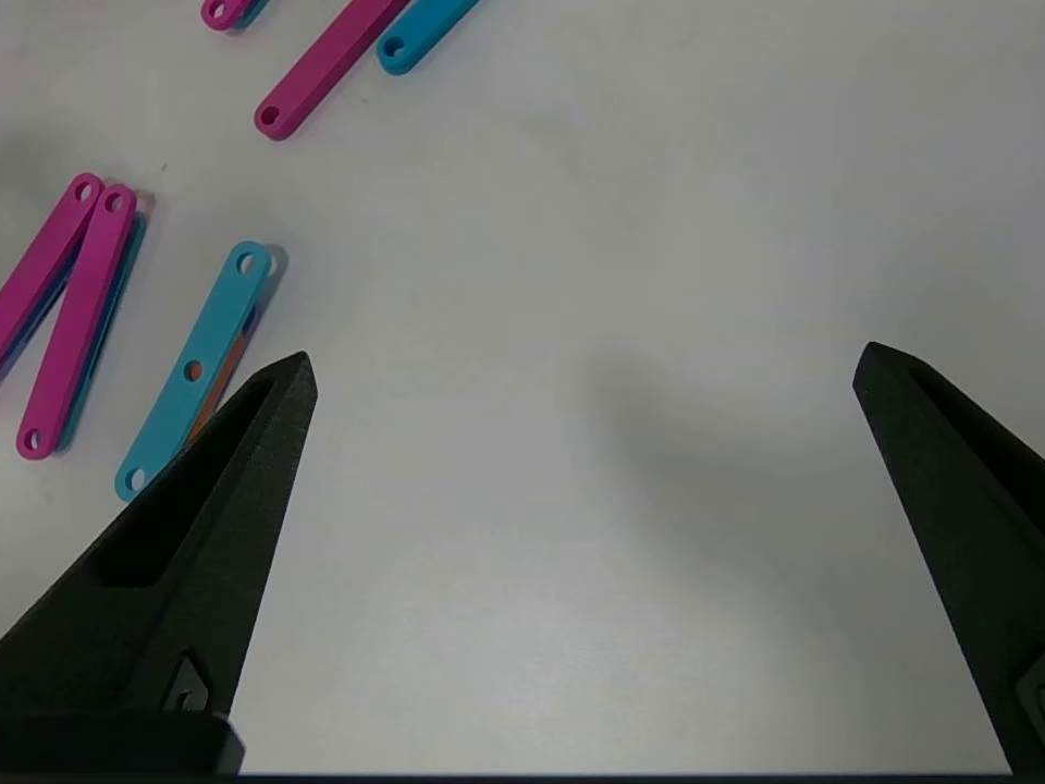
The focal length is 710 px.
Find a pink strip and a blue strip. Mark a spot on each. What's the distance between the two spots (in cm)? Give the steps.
Pink strip: pixel (102, 246), depth ≈ 31.7 cm
Blue strip: pixel (233, 297), depth ≈ 29.4 cm
Gap in the image plane ≈ 7.4 cm
Depth gap = 31.7 - 29.4 = 2.3 cm
Straight-line distance = sqrt(gap in the image plane^2 + depth gap^2) = sqrt(7.4^2 + 2.3^2) = 7.7 cm
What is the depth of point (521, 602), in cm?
25.0
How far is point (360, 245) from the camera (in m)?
0.30
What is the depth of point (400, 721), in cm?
25.3
